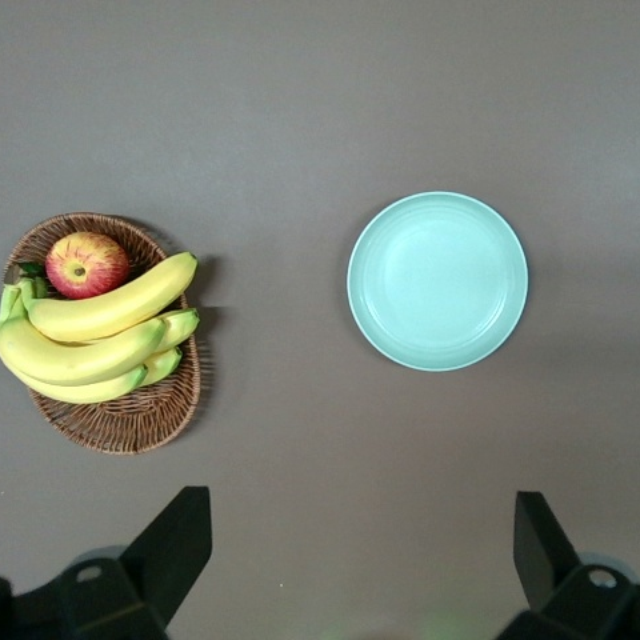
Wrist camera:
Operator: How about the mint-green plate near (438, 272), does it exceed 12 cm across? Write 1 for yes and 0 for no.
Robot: 1
